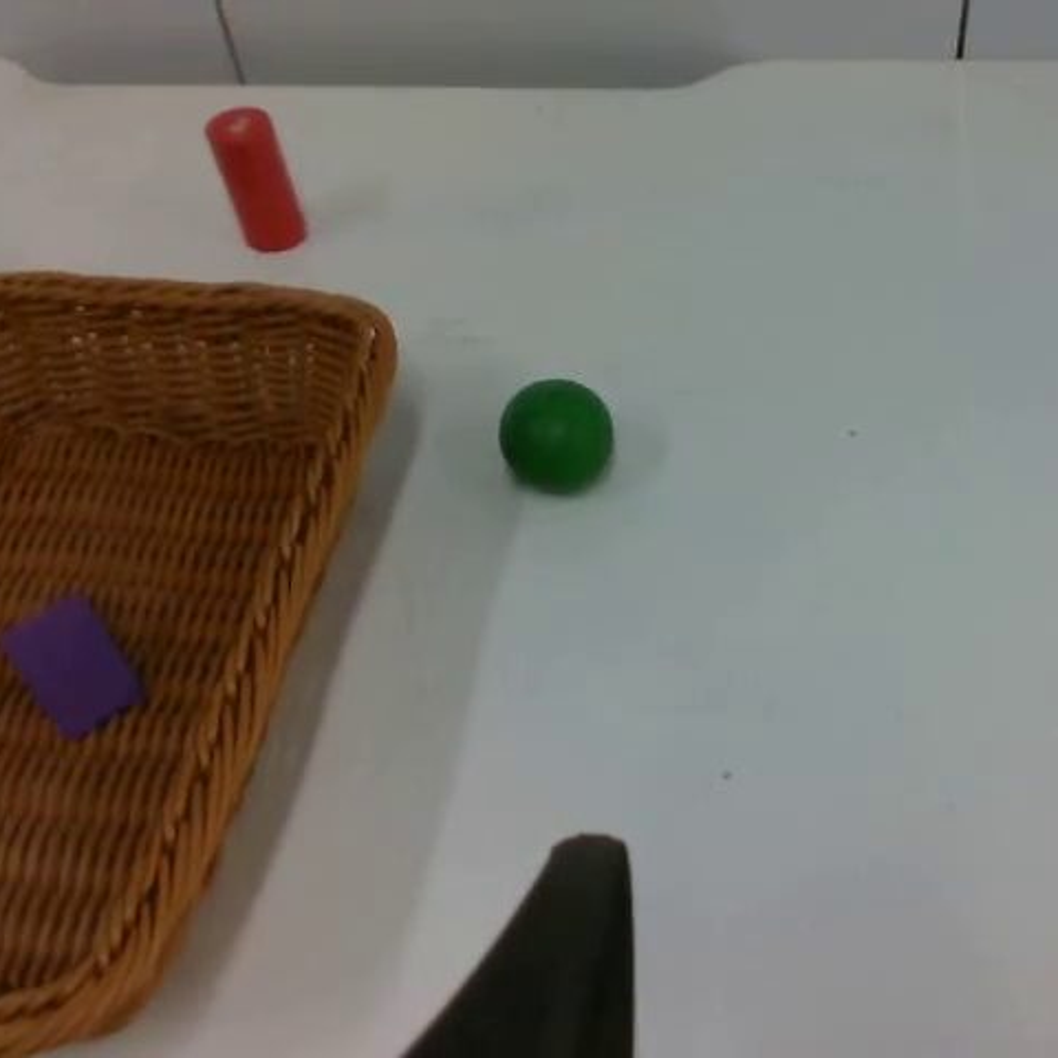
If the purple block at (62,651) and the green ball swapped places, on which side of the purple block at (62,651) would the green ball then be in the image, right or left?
left
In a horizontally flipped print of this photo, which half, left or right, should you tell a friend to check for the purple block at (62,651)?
right
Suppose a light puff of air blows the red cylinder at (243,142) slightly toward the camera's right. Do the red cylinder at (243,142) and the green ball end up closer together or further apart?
closer together
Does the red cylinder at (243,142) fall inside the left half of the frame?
yes
